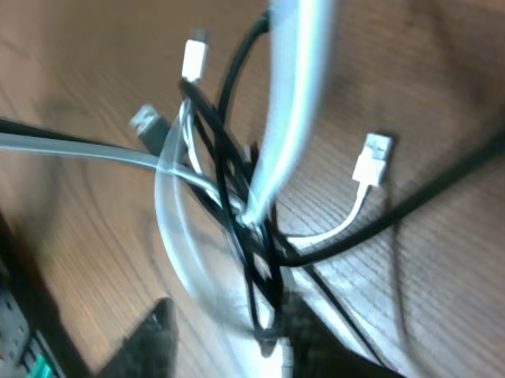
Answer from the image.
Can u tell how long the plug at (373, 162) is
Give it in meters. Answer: 0.027 meters
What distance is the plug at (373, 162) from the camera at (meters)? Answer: 0.192 meters
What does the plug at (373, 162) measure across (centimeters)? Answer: 1.5 centimeters
